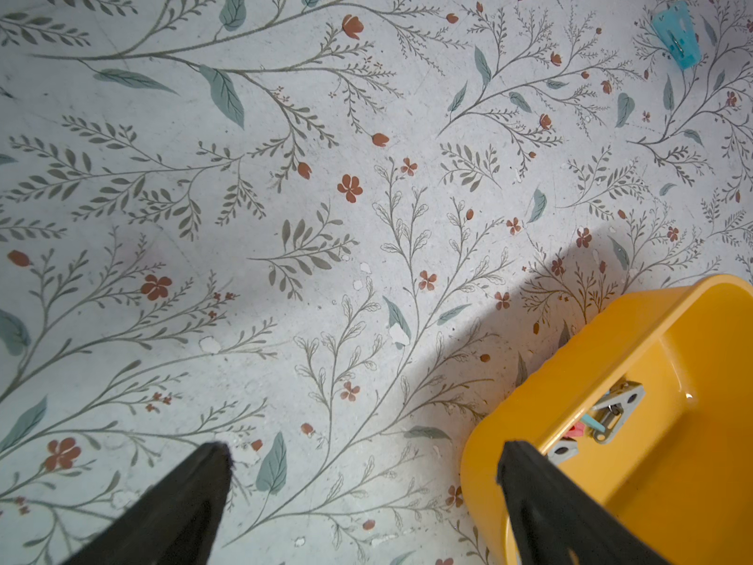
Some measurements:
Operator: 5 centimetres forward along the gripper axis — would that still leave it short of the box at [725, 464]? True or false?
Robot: true
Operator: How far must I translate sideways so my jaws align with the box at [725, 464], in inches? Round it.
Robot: right by 11 inches
